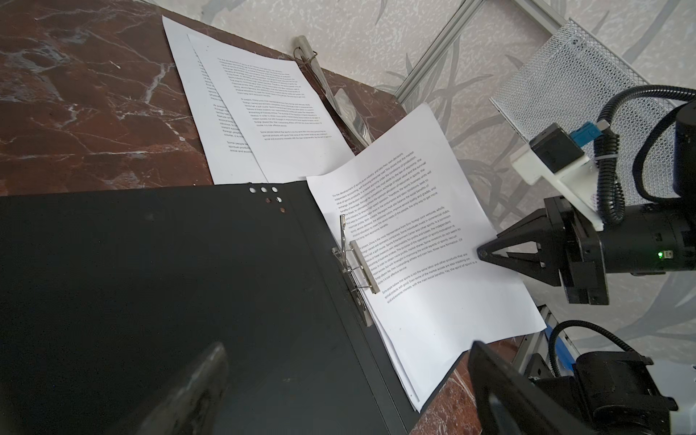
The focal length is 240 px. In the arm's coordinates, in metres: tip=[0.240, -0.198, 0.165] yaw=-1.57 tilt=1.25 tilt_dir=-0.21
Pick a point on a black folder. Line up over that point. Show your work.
Black folder: at (139, 275)
Going straight down, the gripper lands at: (238, 403)
Gap right in the image: about -0.099 m
Gap up in the image: about 0.073 m
Image right, in the arm's axes = (cos(yaw), sin(yaw)) = (cos(-1.57), sin(-1.57)) = (0.001, -1.000)
Image up, in the arm's axes = (-sin(yaw), cos(yaw)) = (1.000, 0.001)
Move = gap right * image right + gap up * image up = -0.099 * (0.001, -1.000) + 0.073 * (1.000, 0.001) = (0.073, 0.099) m
Goal = tip + move = (0.240, -0.198) + (0.073, 0.099) = (0.313, -0.099) m
Distance to move = sqrt(0.073^2 + 0.099^2) = 0.123 m
Lined up already (within 0.02 m)? 0.123 >= 0.02, so no
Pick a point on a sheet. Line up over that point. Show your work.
Sheet: at (293, 136)
Going straight down, the gripper lands at: (238, 403)
Gap right in the image: about -0.006 m (measured parallel to the ground, though from here the point appears right of the landing spot)
Gap up in the image: about 0.332 m
Image right, in the arm's axes = (cos(yaw), sin(yaw)) = (cos(-1.57), sin(-1.57)) = (0.001, -1.000)
Image up, in the arm's axes = (-sin(yaw), cos(yaw)) = (1.000, 0.001)
Move = gap right * image right + gap up * image up = -0.006 * (0.001, -1.000) + 0.332 * (1.000, 0.001) = (0.332, 0.006) m
Goal = tip + move = (0.240, -0.198) + (0.332, 0.006) = (0.572, -0.192) m
Distance to move = sqrt(0.332^2 + 0.006^2) = 0.332 m
Lined up already (within 0.02 m)? 0.332 >= 0.02, so no
